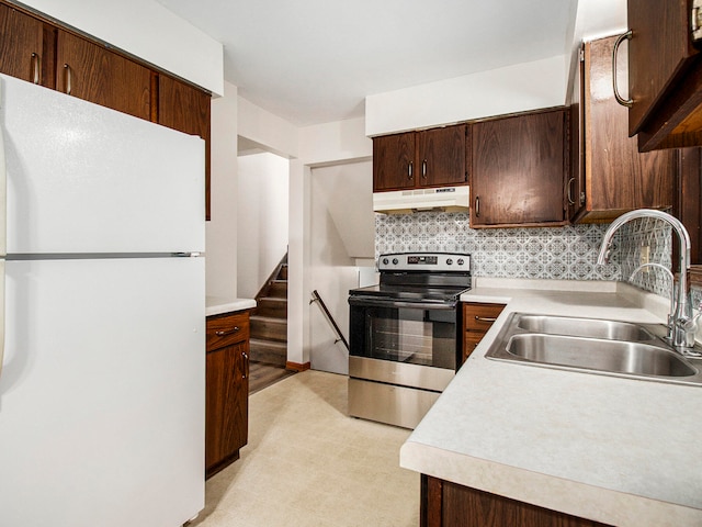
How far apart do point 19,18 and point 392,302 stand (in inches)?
90.3

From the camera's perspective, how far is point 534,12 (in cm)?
212

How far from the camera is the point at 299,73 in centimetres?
279

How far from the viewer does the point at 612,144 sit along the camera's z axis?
1.67 metres

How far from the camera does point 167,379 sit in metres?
1.49

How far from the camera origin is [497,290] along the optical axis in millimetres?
2922

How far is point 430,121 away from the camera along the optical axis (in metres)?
2.95

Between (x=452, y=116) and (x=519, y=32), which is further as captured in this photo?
(x=452, y=116)

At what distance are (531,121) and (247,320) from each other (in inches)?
89.4

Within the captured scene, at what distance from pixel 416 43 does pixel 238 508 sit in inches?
107

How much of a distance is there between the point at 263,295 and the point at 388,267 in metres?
2.29

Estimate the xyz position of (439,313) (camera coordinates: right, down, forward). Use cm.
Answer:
(57, 32, 256)

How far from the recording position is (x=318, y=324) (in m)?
4.09

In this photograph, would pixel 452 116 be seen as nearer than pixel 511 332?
No

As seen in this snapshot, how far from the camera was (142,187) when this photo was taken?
1.38 m

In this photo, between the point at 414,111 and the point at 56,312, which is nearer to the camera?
the point at 56,312

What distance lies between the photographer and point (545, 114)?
2641 mm

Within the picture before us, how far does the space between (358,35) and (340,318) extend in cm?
264

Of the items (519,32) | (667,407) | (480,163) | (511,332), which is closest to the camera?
(667,407)

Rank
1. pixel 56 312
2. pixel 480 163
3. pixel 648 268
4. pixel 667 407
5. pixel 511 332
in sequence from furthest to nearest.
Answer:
1. pixel 480 163
2. pixel 648 268
3. pixel 511 332
4. pixel 56 312
5. pixel 667 407

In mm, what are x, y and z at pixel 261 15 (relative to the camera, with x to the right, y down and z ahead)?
(-483, -1337, 2129)

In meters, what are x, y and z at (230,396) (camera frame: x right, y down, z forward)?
(-0.64, 0.72, 2.11)

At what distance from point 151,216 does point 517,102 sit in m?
2.43
